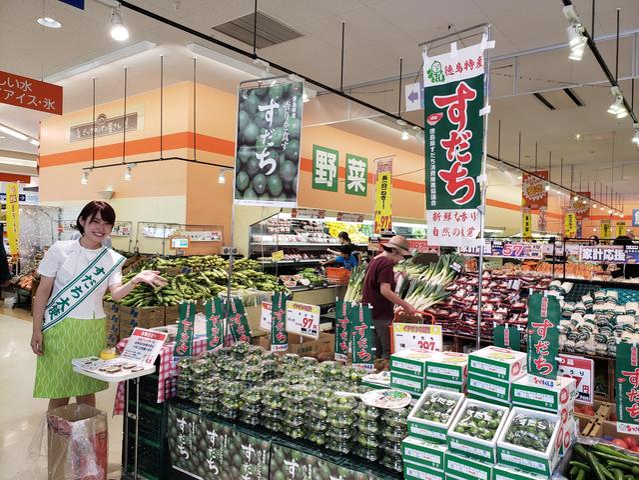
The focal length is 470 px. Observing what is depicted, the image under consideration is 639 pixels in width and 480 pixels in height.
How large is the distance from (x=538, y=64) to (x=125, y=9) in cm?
662

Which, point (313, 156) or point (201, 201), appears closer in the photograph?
point (201, 201)

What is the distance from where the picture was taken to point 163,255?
30.2ft

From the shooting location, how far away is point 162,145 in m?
9.88

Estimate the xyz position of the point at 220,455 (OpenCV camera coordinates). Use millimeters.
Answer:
(-574, 1243, 2689)

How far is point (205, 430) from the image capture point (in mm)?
2766

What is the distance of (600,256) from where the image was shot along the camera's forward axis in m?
5.09

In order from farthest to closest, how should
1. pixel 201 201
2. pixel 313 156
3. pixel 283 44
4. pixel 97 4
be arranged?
pixel 313 156 → pixel 201 201 → pixel 283 44 → pixel 97 4

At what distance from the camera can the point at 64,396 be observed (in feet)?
10.5

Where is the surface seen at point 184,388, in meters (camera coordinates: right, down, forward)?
(-0.87, 0.95, 2.99)

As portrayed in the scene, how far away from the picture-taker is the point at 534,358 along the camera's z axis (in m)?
2.14

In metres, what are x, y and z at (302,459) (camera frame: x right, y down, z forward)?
(-0.09, 1.10, 2.34)

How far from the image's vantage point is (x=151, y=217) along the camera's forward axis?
1025 cm

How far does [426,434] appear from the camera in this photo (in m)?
2.03

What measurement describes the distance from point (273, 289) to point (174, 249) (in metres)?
2.86

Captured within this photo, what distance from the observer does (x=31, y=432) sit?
4203mm

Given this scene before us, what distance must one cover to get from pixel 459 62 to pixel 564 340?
2530 mm

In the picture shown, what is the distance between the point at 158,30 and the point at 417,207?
11.1m

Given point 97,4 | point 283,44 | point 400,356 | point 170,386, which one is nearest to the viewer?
point 400,356

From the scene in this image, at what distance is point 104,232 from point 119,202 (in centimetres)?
847

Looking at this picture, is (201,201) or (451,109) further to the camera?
(201,201)

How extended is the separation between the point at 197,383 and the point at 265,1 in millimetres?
5210

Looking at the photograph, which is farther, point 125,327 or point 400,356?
point 125,327
